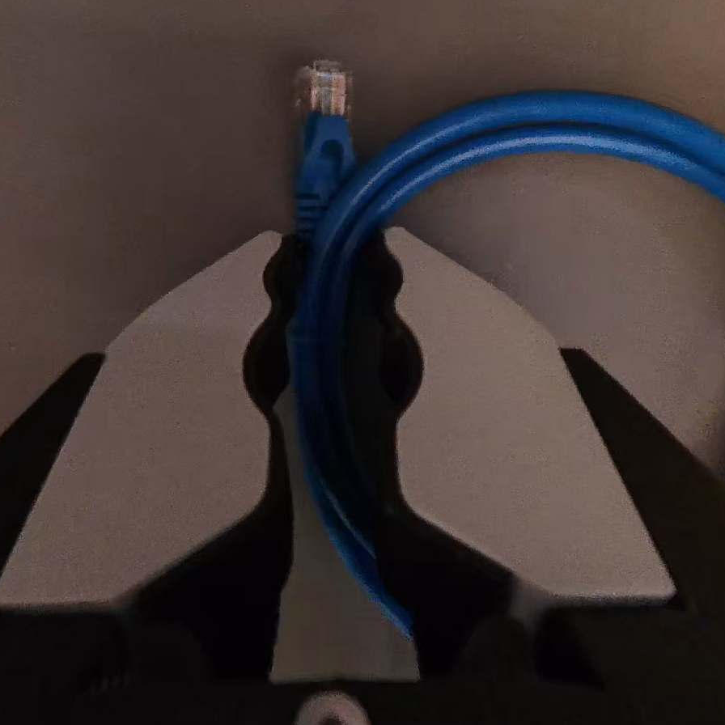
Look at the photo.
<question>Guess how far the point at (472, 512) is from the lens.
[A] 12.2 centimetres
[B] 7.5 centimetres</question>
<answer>[B]</answer>
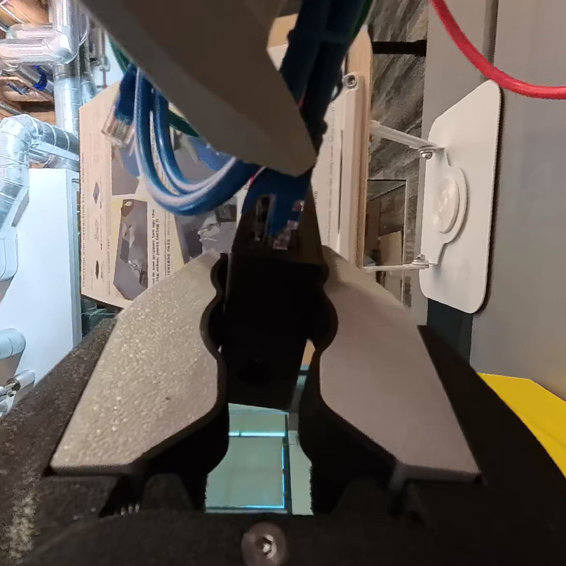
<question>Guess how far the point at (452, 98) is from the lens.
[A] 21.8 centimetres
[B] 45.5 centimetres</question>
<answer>[B]</answer>
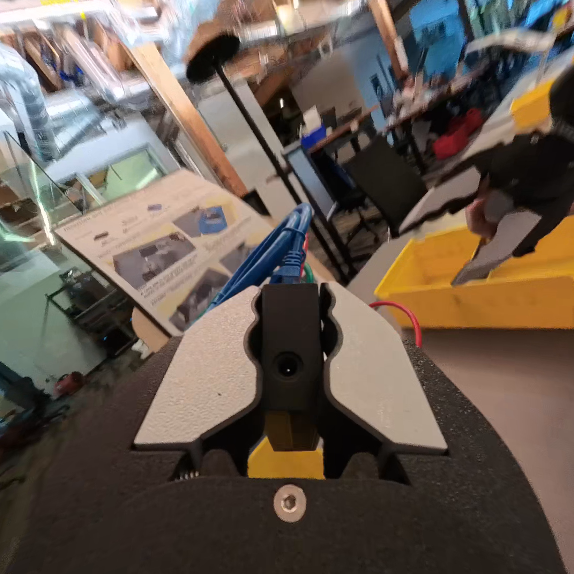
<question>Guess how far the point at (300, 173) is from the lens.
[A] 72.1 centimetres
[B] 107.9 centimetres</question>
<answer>[B]</answer>
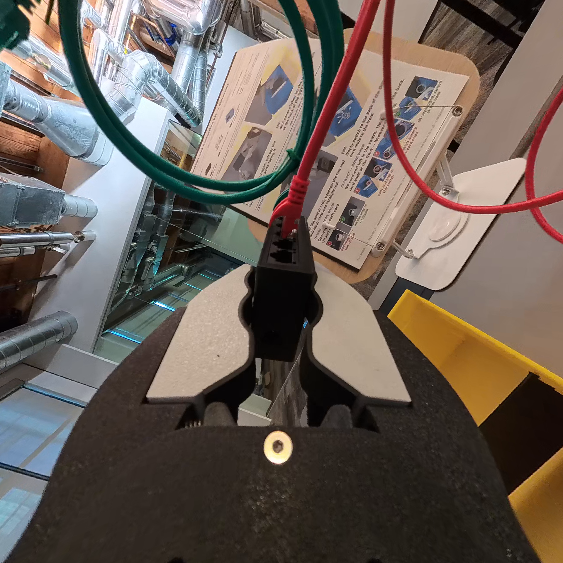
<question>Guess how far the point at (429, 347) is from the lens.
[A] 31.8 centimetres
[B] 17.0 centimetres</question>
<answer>[A]</answer>
